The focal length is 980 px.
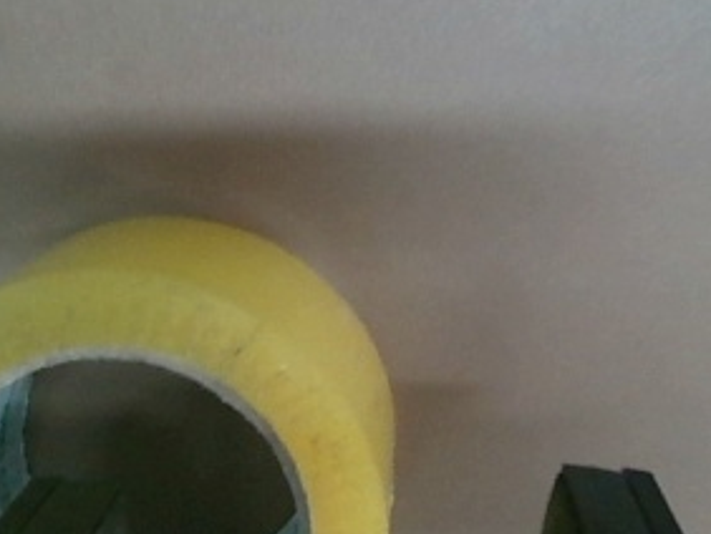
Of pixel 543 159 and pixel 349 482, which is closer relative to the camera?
pixel 349 482

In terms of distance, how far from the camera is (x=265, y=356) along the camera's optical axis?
183 millimetres

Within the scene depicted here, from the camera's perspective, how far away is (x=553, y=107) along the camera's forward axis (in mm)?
217

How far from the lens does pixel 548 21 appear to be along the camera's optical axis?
0.21m

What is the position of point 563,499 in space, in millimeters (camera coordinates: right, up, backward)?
(32, -35, -150)

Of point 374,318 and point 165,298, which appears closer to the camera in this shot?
point 165,298

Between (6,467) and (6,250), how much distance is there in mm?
50

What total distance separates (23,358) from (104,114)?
66 millimetres

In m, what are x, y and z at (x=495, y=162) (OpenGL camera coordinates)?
(0.032, 0.024, -0.221)

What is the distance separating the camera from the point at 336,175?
0.23 m

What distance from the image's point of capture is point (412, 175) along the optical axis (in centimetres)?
22.3

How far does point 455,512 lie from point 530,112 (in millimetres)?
100

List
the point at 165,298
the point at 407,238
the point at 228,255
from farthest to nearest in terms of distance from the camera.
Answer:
the point at 407,238
the point at 228,255
the point at 165,298

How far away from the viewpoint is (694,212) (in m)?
0.22

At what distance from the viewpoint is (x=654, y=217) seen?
22.2cm

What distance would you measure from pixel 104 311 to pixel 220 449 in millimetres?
73

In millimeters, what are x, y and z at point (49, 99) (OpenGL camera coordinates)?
(-70, 39, -225)

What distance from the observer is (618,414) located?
0.772ft

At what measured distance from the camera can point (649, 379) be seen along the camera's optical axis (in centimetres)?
23.2

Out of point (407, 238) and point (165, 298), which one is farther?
point (407, 238)

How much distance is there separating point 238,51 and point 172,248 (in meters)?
0.05

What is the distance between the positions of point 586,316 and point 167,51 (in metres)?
0.11

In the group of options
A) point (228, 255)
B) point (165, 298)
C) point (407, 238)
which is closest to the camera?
point (165, 298)
